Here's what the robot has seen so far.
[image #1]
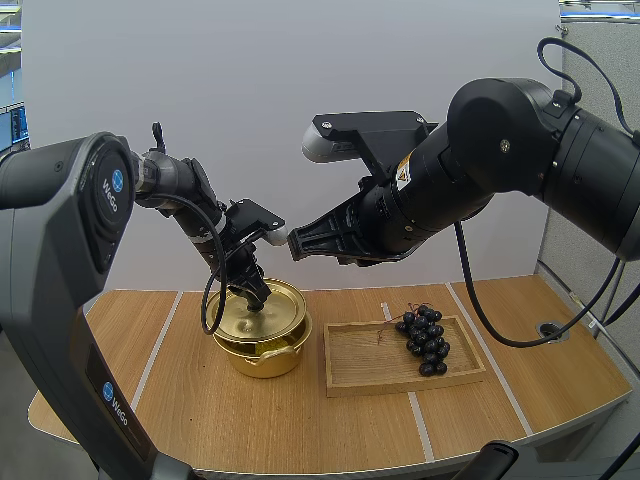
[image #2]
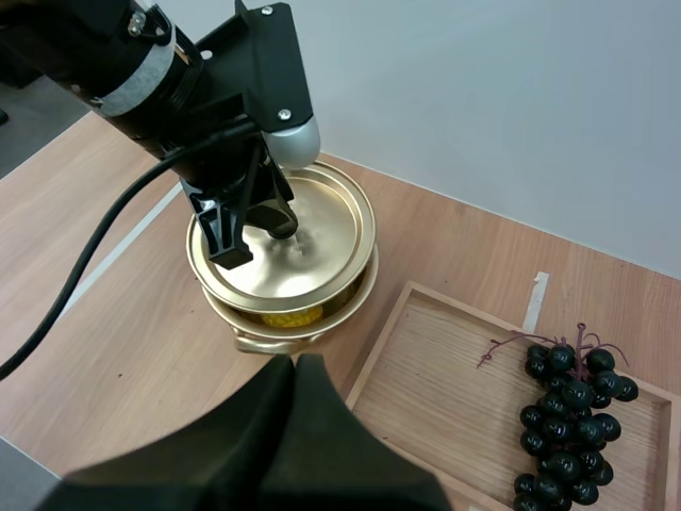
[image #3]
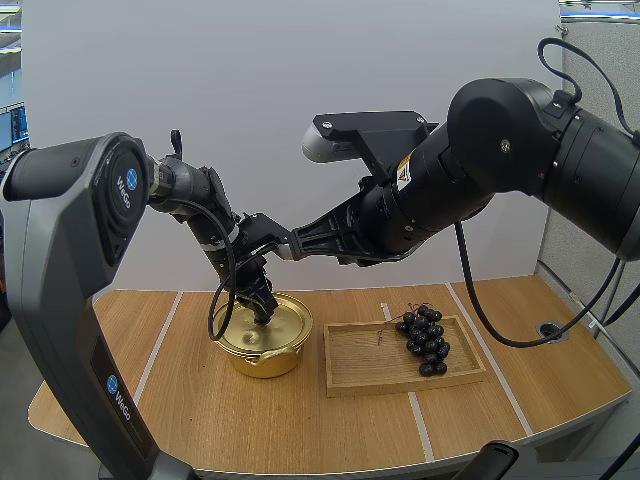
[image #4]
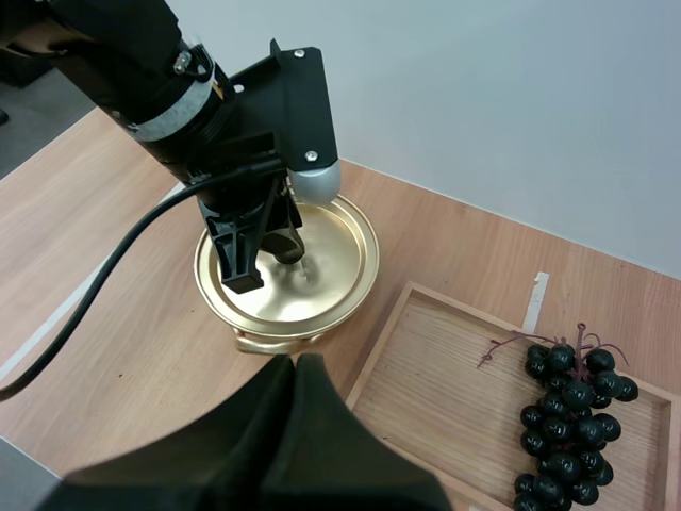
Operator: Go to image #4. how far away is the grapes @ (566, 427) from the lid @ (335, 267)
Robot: 22.7 cm.
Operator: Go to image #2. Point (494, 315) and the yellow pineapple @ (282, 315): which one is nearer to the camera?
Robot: The yellow pineapple @ (282, 315).
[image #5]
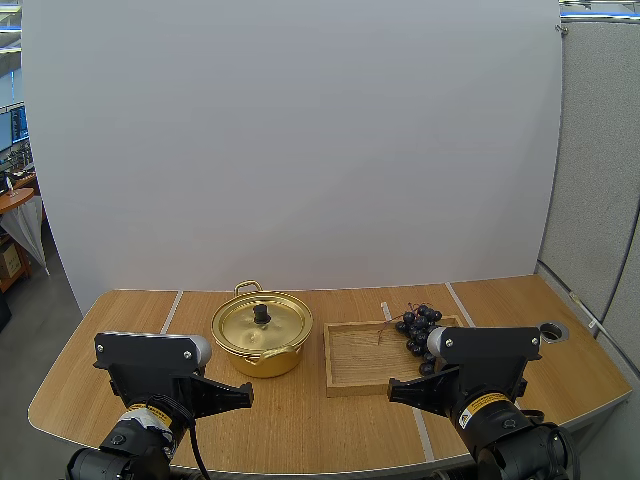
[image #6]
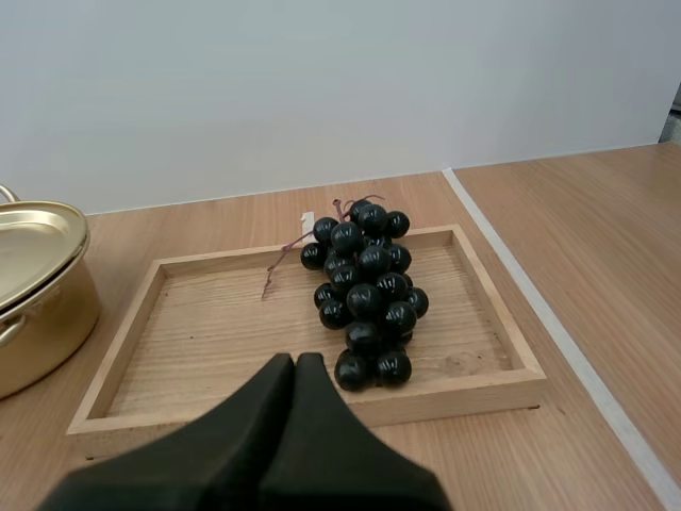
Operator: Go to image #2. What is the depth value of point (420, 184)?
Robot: 52.7 cm.
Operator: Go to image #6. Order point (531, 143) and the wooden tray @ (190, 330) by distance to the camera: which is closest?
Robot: The wooden tray @ (190, 330).
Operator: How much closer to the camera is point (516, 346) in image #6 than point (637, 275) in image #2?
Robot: 21.3 cm.
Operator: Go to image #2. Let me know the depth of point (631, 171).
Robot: 38.4 cm.
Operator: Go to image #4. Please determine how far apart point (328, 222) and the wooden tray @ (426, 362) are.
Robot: 16.5 cm.
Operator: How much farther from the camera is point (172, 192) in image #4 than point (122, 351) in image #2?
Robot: 11.7 cm.
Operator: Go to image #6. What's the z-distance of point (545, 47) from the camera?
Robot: 41.4 cm.
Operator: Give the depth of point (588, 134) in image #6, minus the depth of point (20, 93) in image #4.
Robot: -150.5 cm.
